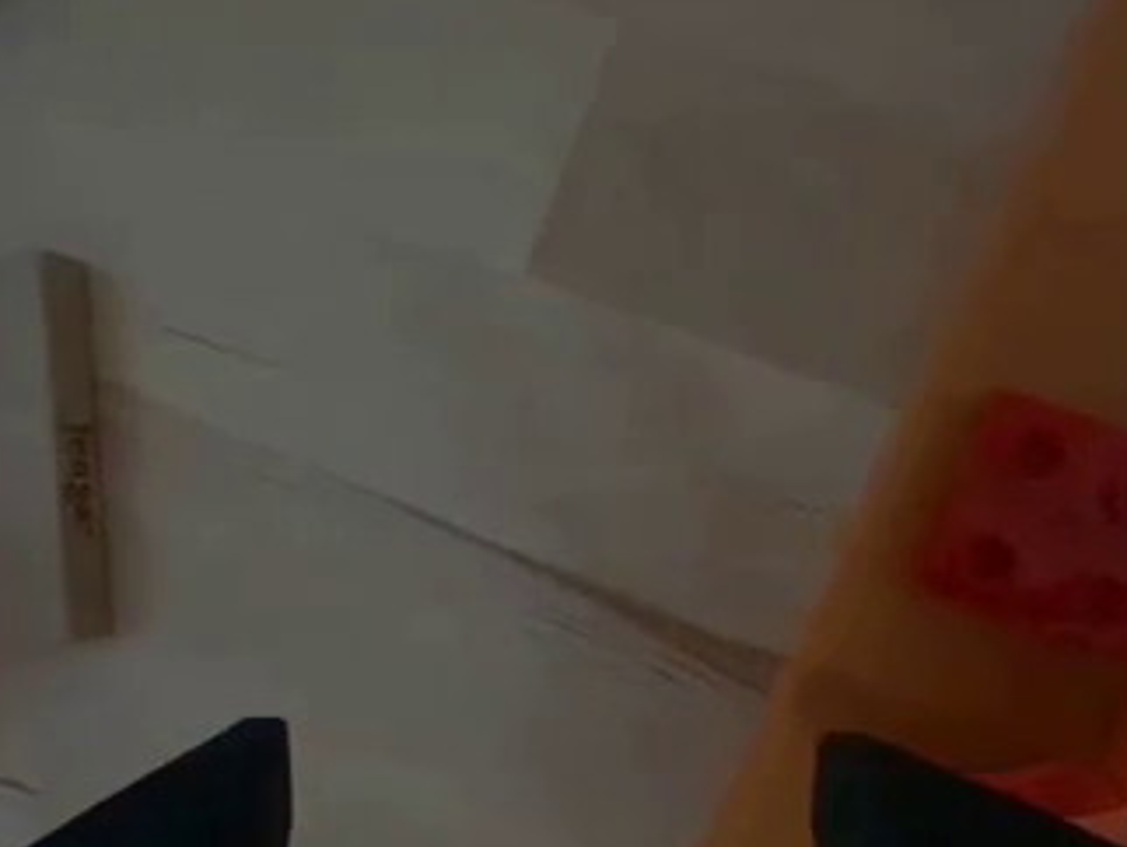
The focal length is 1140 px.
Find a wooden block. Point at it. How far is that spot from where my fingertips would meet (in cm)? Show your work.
Where the fingertips would meet: pixel (567, 760), depth ≈ 10.9 cm
Wooden block: pixel (15, 299), depth ≈ 21.7 cm
Forward = object depth - fingertip depth = 21.7 - 10.9 = 10.8 cm
Right of the fingertips ≈ -9.5 cm
Down from the fingertips ≈ -7.0 cm
Total distance = √(forward² + right² + down²) = √(10.8² + (-9.5)² + (-7.0)²) = 16.0 cm
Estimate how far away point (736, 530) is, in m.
0.195
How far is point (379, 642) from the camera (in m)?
0.214
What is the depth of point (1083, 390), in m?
0.179
